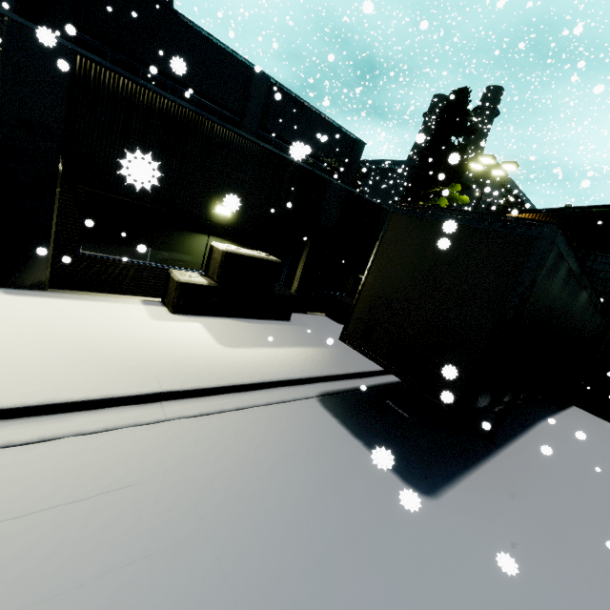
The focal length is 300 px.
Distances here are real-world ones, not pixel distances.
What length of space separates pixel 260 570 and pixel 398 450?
340cm

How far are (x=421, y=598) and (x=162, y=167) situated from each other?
30.2ft

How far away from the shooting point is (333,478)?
443cm

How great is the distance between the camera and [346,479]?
4488mm

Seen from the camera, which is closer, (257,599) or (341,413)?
(257,599)

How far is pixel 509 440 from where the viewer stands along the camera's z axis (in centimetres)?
739

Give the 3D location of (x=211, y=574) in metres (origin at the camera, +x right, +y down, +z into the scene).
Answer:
(-0.87, 2.49, 2.82)

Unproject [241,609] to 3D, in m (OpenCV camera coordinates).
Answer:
(-0.55, 2.64, 2.64)

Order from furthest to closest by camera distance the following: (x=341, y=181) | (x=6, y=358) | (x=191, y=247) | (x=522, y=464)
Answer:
(x=341, y=181) → (x=191, y=247) → (x=522, y=464) → (x=6, y=358)

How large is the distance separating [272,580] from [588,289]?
7775 mm

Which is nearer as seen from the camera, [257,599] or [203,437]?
[257,599]

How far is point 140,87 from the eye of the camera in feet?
22.4

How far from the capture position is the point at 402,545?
12.2ft

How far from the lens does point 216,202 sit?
340 inches

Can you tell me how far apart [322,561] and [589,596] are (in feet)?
11.7

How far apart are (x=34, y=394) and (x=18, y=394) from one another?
158 mm

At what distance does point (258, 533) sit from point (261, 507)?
321 mm

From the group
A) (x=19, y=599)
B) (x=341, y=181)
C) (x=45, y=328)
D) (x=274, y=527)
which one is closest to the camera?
(x=19, y=599)

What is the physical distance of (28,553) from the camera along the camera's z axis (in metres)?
2.57

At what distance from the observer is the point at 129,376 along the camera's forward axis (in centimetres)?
484

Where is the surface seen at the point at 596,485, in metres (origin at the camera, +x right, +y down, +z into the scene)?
(6.28, 3.89, 6.57)

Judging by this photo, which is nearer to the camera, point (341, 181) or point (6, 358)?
point (6, 358)

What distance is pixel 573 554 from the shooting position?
4.45m
